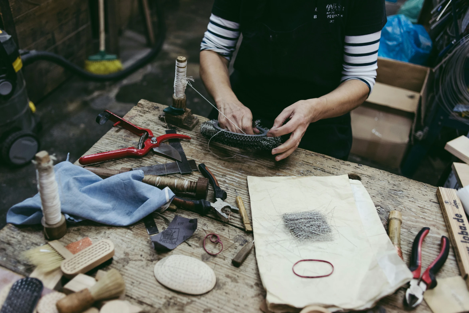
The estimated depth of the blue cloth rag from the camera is 32.1 in.
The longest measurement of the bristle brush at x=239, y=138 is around 7.0 in.
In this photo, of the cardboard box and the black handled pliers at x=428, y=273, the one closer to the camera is the black handled pliers.
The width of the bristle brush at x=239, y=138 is 2.6 in.
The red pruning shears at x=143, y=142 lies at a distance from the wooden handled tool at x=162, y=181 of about 5.9 in.
